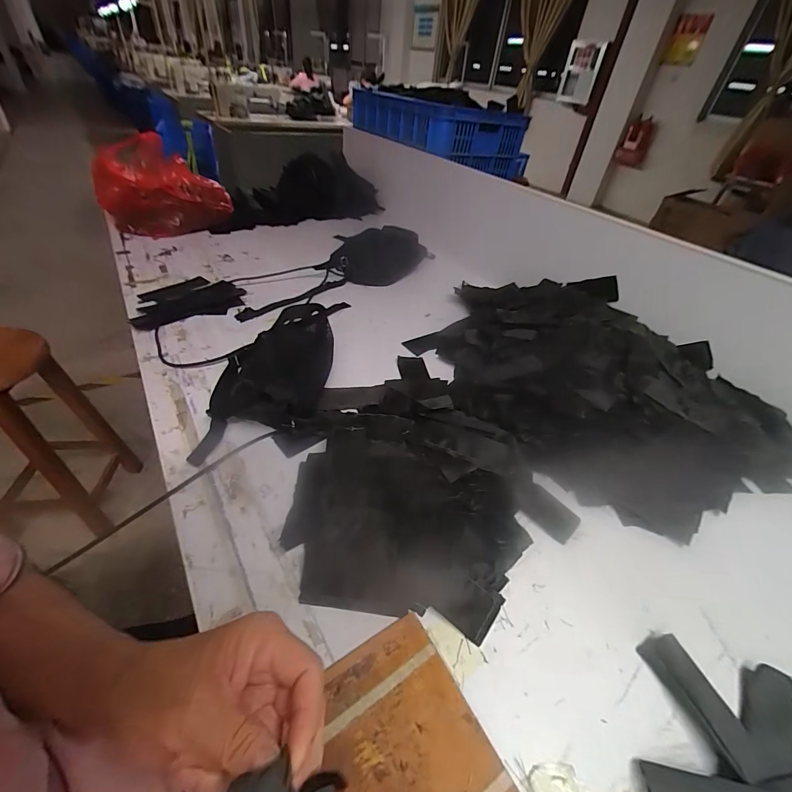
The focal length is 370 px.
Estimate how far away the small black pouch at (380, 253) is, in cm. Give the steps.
Endpoints: (320, 267), (426, 249)
Physical span ≈ 29.7 cm
Span in the image = sqrt((426 - 320)^2 + (267 - 249)^2) = 108 px
Distance from the camera = focal length * physical span / span in the image = 370 * 29.7 / 108 = 101.8 cm
